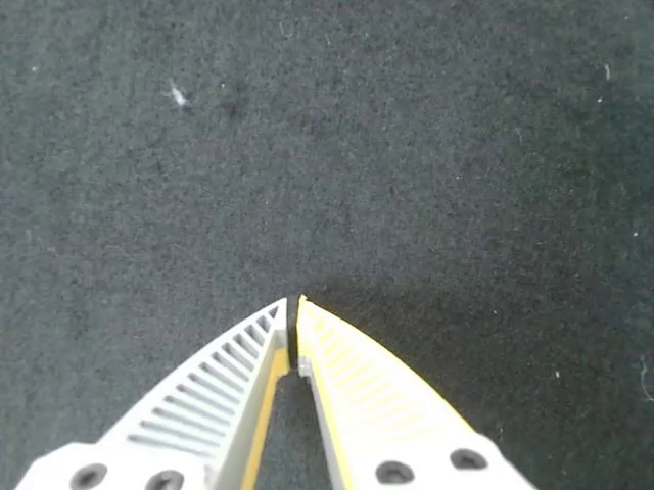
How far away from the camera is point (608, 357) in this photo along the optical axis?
125 millimetres

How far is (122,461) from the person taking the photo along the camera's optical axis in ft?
0.234

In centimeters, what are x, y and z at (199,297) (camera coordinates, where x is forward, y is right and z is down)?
(13.2, -3.3, 1.7)

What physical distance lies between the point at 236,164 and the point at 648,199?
0.115m

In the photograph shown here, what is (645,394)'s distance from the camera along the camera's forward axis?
0.124 meters

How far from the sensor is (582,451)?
123 millimetres

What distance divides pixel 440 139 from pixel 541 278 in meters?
0.047

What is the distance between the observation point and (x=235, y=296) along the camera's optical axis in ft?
0.431

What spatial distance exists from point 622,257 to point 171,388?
0.120 m

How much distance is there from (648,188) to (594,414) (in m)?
0.064

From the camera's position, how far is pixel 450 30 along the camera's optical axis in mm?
137

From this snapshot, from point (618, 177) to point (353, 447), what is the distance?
0.351 feet

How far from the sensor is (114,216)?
133mm

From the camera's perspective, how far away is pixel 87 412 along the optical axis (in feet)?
0.426

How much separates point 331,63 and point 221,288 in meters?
0.073

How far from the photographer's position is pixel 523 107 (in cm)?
13.2

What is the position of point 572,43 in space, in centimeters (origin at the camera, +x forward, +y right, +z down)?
(13.6, 7.5, -5.7)

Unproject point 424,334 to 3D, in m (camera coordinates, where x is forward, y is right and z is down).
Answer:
(0.126, 0.029, 0.026)
